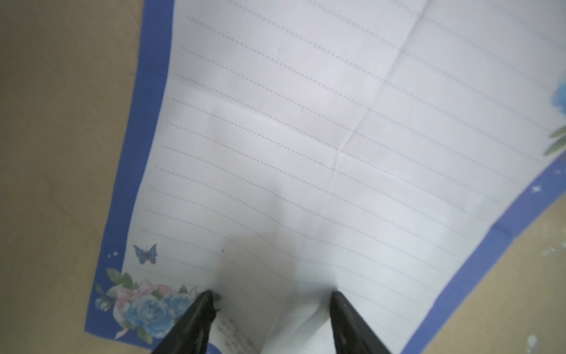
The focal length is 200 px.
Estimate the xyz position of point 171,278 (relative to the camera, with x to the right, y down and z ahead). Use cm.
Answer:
(-4.6, 4.6, 9.0)

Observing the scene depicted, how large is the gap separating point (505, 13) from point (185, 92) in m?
0.116

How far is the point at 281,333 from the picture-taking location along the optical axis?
94 mm

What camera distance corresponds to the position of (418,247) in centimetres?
8.6

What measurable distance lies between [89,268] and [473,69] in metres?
0.179

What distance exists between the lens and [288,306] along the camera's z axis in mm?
91

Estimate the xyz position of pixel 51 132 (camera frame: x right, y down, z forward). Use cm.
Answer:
(-9.3, -1.5, 8.3)

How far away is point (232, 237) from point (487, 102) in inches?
4.40

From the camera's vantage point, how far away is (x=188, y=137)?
0.078 m

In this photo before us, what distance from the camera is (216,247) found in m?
0.087

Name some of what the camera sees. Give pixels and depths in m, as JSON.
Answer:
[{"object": "letter", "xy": [306, 138], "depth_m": 0.076}]

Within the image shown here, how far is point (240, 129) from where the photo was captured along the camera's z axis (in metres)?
0.076

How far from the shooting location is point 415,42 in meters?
0.067

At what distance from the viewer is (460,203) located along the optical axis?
3.19 inches

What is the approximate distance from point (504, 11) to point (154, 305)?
177mm
